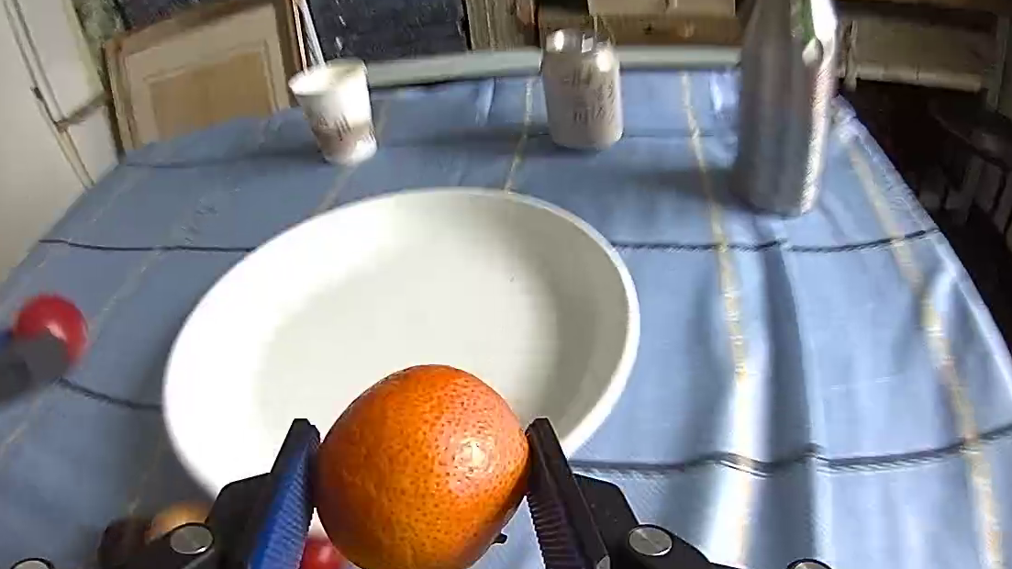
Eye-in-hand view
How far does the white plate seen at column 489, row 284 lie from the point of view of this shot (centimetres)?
34.1 centimetres
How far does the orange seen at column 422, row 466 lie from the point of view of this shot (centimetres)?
9.8 centimetres
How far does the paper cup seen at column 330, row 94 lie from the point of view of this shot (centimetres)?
48.1 centimetres
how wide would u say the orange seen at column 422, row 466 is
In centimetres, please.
3.8 centimetres
